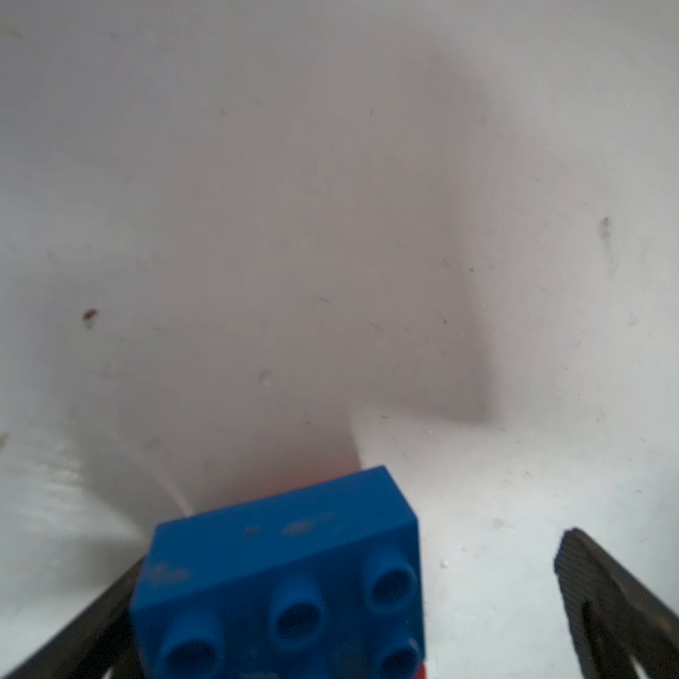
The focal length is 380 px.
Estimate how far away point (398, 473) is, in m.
0.113
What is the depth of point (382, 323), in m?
0.100
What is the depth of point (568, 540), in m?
0.091
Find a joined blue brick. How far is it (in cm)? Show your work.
Position in the image: (327, 564)
Edge pixels: (137, 587), (419, 571)
Apparent size = √((419 − 137)² + (587 − 571)²) = 282 px
Physical size ≈ 4.9 cm
Distance from the camera = focal length × physical size / apparent size = 380 × 4.9 / 282 = 6.6 cm
